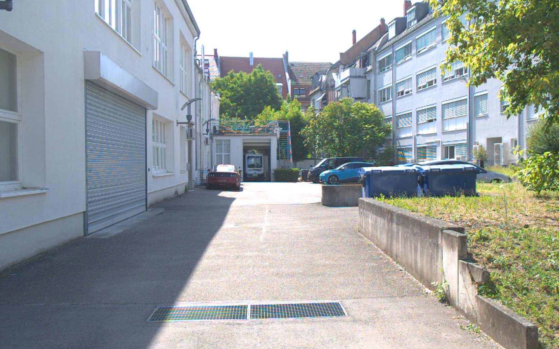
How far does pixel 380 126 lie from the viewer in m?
52.2

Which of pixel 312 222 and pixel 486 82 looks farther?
pixel 312 222

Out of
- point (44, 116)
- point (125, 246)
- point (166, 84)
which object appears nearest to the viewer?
point (44, 116)

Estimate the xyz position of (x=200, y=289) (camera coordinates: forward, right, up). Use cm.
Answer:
(698, -100, -140)

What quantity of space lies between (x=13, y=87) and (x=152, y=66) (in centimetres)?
1108

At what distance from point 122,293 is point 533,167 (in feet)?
21.1

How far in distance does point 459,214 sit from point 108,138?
29.6 feet

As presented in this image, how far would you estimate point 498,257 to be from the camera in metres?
5.57

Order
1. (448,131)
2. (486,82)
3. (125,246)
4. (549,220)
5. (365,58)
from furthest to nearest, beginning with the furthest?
(365,58), (448,131), (125,246), (486,82), (549,220)

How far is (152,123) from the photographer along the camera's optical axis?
744 inches

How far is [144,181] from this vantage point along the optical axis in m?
17.6

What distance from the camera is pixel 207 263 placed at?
28.5 ft

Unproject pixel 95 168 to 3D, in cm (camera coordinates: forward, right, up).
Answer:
(1242, -415, 14)

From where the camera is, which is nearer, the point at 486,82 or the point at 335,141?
the point at 486,82

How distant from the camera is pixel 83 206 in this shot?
11.4m

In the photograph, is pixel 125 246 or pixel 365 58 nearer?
pixel 125 246

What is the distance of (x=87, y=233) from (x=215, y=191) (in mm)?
17500

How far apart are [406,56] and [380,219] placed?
4429cm

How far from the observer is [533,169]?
8531mm

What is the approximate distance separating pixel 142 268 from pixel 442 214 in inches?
179

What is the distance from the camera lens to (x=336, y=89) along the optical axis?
236 ft

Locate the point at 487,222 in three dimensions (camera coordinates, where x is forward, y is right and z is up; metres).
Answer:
(6.77, 2.61, -0.58)

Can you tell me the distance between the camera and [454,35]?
8.84 meters
